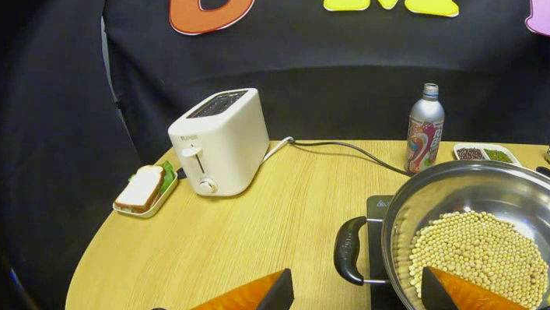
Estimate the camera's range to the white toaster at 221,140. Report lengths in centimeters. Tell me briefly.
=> In this image, the depth of the white toaster at 221,140 is roughly 40.6 cm.
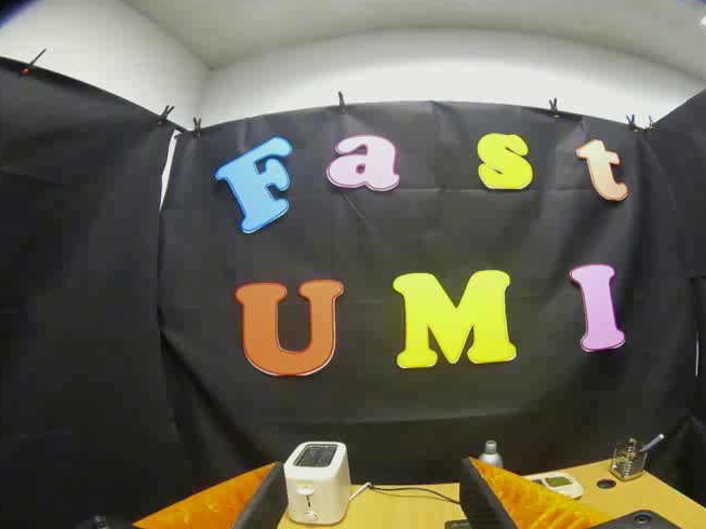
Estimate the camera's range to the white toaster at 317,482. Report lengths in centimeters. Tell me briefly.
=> In this image, the depth of the white toaster at 317,482 is roughly 52.2 cm.
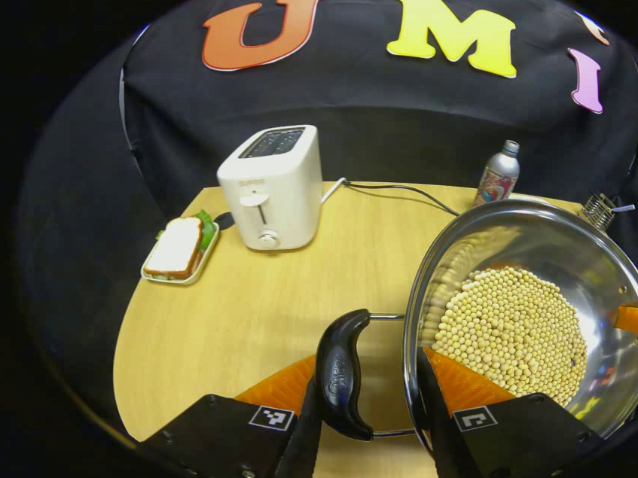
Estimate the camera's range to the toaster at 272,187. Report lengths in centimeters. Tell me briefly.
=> In this image, the depth of the toaster at 272,187 is roughly 29.0 cm.
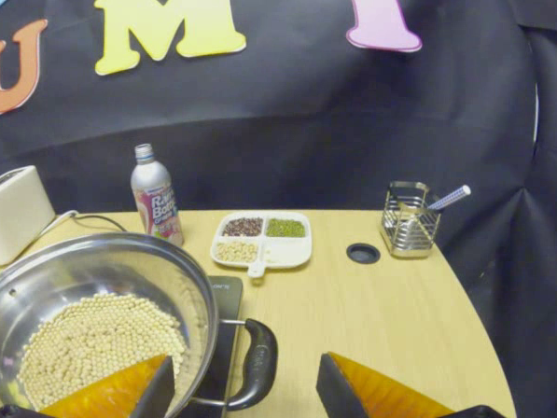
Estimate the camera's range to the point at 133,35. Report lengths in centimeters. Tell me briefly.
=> In this image, the depth of the point at 133,35 is roughly 52.5 cm.
